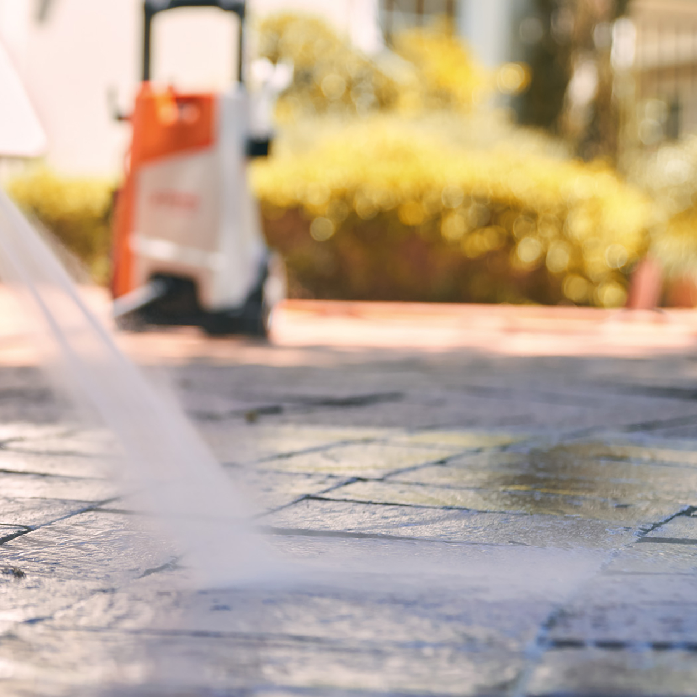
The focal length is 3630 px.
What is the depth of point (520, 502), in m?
3.636
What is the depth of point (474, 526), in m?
3.288
